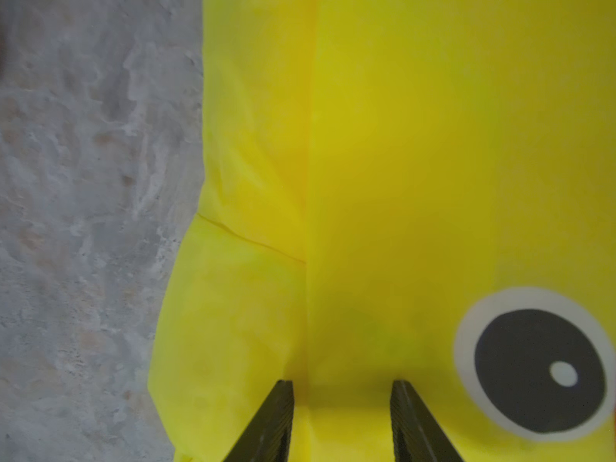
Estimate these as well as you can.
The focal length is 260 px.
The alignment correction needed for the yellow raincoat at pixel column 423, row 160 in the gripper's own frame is 1.1 inches right and 2.8 inches up.
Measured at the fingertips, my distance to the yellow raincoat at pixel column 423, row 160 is 3.2 inches.
